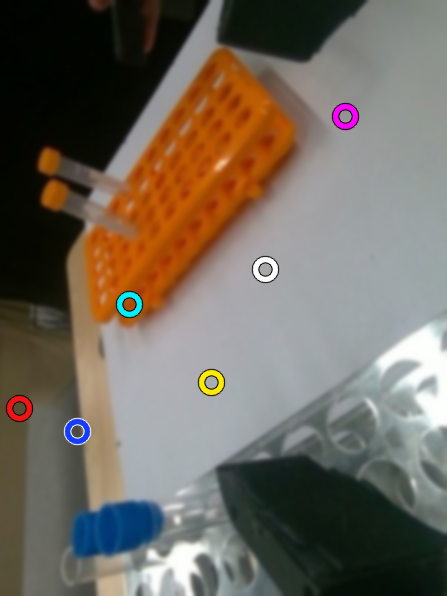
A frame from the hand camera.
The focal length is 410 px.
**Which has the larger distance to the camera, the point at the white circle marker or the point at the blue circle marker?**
The point at the blue circle marker sits farther back.

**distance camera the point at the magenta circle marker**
28.1cm or so.

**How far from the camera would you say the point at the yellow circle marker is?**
Close to 30.9cm.

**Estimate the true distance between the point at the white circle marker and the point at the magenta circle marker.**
It's about 11.9cm.

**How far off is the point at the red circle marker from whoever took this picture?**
About 157.1cm from the camera.

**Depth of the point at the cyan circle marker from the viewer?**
That's 39.1cm.

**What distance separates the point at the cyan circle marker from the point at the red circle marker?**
Estimated: 144.2cm.

